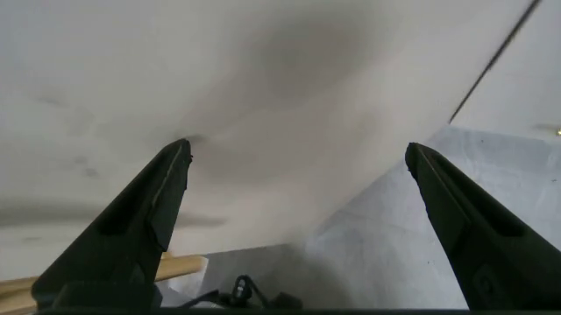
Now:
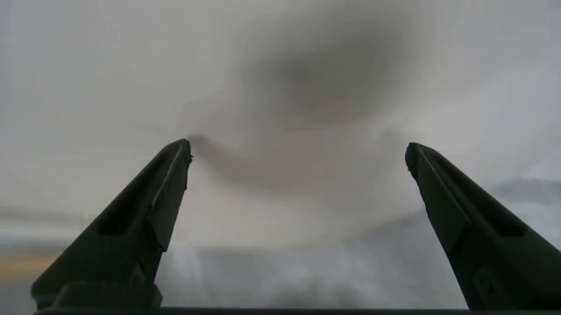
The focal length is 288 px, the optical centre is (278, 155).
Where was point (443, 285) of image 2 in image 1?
[376, 213]
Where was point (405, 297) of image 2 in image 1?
[343, 221]
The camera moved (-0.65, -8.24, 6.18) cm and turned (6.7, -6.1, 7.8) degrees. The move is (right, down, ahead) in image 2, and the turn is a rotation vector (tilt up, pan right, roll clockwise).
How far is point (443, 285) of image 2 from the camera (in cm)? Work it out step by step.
Match in image 1: (376, 213)
Lens distortion: small
With the camera's turn undone = (376, 213) rotated by (-6.7, 6.1, -7.8) degrees = (425, 235)
Shift in y = 235 - 285 = -50 px
Pixels from centre = 235 - 155 = 80 px
Depth = (focal length * move down - pixels from centre * move ahead) / shift = (288 * (-8.24) - 80 * 6.18) / (-50) = (-2373.12 - 494.4) / (-50) = -2867.52 / (-50) = 57.4 cm
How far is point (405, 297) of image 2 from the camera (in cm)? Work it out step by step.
Match in image 1: (343, 221)
Lens distortion: small
With the camera's turn undone = (343, 221) rotated by (-6.7, 6.1, -7.8) degrees = (390, 248)
Shift in y = 248 - 297 = -49 px
Pixels from centre = 248 - 155 = 93 px
Depth = (focal length * move down - pixels from centre * move ahead) / shift = (288 * (-8.24) - 93 * 6.18) / (-49) = (-2373.12 - 574.74) / (-49) = -2947.86 / (-49) = 60.2 cm
